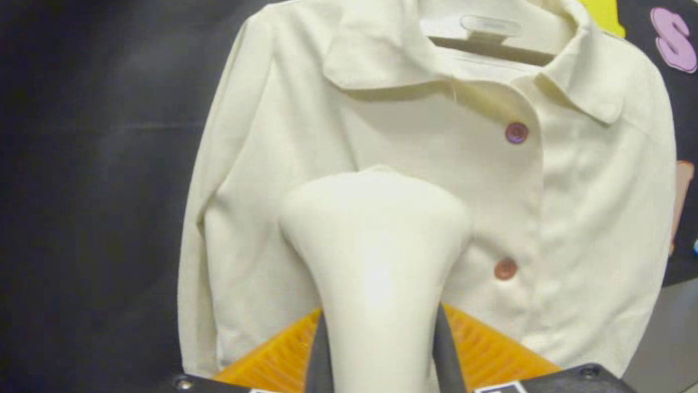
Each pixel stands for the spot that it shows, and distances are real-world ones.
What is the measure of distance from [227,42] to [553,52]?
43.8 cm

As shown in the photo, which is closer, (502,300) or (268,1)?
(502,300)

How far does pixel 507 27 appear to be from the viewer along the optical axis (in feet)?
0.59

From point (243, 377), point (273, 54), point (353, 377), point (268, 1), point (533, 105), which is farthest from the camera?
point (268, 1)

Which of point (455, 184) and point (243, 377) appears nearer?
point (243, 377)

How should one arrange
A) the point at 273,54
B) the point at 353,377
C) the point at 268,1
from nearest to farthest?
1. the point at 353,377
2. the point at 273,54
3. the point at 268,1

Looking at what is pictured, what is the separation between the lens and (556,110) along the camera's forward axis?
0.552 ft

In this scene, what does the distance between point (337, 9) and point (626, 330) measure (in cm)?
38.1

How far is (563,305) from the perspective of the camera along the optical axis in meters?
0.17

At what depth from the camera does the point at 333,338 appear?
0.378ft

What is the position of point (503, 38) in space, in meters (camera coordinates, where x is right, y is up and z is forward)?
(0.107, 0.127, 0.183)

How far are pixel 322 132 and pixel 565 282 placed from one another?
0.638 ft

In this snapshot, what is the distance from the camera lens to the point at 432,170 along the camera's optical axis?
0.18 meters

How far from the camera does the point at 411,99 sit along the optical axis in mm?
179

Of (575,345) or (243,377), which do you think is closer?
(243,377)

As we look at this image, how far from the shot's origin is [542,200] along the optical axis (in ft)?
0.56

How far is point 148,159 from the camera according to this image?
0.34 metres

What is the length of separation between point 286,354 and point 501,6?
0.909 ft

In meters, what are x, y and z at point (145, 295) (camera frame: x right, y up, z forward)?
(-0.252, -0.144, 0.318)

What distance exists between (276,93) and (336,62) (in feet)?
0.15

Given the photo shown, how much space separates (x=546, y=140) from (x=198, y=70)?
1.402 feet

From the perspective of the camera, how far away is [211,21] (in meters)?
0.38

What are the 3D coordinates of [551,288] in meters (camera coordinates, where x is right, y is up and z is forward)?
(0.129, -0.074, 0.174)
